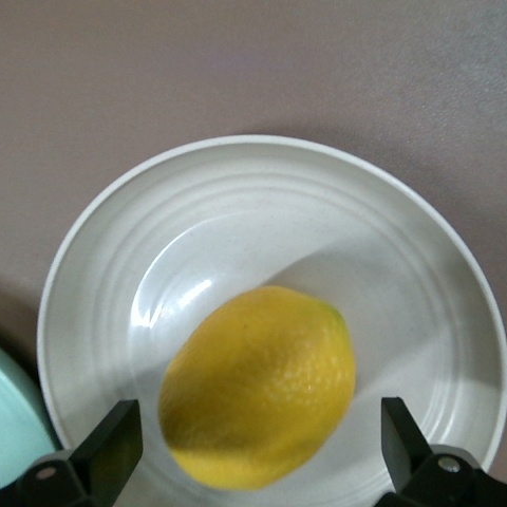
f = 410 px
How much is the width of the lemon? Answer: Approximately 7.3 cm.
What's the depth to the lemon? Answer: Its depth is about 12.5 cm.
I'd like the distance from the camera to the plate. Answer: The plate sits about 16.4 cm away.
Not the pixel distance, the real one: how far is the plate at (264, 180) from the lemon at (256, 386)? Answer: I get 8.0 cm.
